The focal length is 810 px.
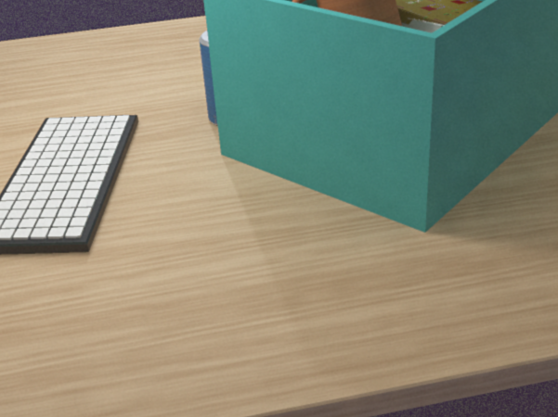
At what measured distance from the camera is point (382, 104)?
2.684ft

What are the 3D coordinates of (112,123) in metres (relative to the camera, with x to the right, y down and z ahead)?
(-0.224, -0.115, 1.088)

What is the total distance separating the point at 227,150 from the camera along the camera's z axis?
3.332ft

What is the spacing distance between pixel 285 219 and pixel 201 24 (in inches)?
25.17

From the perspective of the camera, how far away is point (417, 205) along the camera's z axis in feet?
2.791

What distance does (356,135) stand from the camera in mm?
861

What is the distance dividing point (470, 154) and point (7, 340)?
0.517 meters

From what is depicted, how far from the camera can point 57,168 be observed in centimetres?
99.0

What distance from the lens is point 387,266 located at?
0.817 m

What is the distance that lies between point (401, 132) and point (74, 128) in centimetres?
47.5

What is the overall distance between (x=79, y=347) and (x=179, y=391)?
0.115m

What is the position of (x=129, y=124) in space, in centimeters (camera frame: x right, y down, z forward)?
(-20.1, -11.3, 108.3)

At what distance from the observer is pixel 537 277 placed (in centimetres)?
78.9

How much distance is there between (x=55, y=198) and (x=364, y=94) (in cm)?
37.6

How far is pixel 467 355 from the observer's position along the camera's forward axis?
27.80 inches

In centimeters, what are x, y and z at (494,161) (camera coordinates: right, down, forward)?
(25.4, -5.5, 95.1)

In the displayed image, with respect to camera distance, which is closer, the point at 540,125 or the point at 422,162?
the point at 422,162

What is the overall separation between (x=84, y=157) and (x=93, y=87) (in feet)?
0.805

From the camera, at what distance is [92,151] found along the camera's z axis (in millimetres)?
1020
